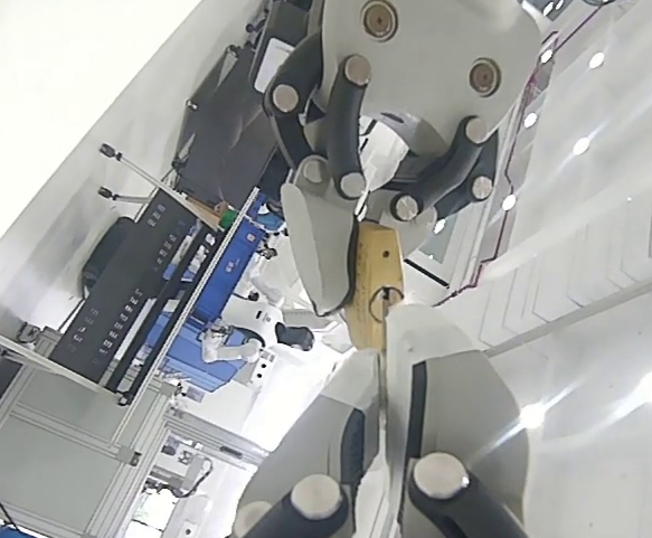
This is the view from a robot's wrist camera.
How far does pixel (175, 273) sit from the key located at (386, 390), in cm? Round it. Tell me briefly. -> The direct distance between the key located at (386, 390) and pixel (175, 273) works out to 299 cm.
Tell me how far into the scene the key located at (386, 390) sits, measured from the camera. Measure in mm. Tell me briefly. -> The key located at (386, 390) is at a depth of 115 mm.
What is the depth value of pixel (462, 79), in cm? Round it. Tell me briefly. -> From where the picture was taken, pixel (462, 79) is about 17 cm away.
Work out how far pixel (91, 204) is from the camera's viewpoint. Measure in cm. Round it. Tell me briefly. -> From the viewpoint of this photo, pixel (91, 204) is 313 cm away.
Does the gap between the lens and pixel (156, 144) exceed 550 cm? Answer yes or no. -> No.
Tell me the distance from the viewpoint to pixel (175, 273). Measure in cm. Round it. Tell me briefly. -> The z-distance from the camera to pixel (175, 273) is 299 cm.
